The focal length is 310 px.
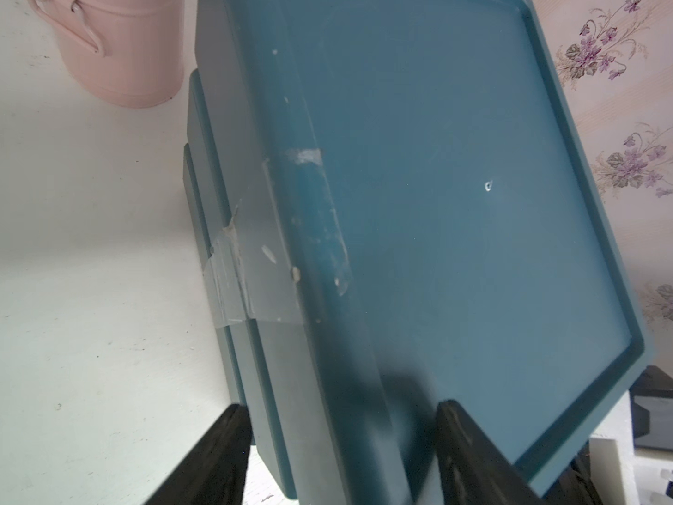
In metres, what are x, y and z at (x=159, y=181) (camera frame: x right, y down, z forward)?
(-0.156, -0.059, 0.277)

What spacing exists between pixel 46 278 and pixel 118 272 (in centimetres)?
4.3

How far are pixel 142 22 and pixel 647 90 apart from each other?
74.1cm

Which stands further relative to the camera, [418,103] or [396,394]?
[418,103]

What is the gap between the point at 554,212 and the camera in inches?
6.20

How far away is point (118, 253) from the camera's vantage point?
0.26 metres

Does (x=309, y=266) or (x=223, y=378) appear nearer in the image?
(x=309, y=266)

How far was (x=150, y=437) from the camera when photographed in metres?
0.24

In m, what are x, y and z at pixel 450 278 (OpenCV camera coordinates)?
(0.043, 0.009, 0.115)

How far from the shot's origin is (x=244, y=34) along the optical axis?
0.09 metres

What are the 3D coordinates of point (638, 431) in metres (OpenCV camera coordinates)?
(0.165, 0.091, 0.168)

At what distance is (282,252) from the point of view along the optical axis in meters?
0.08

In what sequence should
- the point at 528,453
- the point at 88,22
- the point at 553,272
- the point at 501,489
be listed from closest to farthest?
the point at 501,489 < the point at 528,453 < the point at 553,272 < the point at 88,22

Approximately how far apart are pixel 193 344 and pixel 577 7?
0.82 m

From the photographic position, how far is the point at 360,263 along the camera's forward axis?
0.10 meters

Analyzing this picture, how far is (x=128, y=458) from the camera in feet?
0.77

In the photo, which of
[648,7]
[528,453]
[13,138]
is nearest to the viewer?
[528,453]

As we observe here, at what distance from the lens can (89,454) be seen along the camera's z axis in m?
0.23

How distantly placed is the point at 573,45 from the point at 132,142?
2.513 feet

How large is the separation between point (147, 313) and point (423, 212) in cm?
24.1

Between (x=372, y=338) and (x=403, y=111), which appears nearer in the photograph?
(x=372, y=338)

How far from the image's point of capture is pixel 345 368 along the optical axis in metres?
0.07

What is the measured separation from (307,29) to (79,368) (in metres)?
0.27
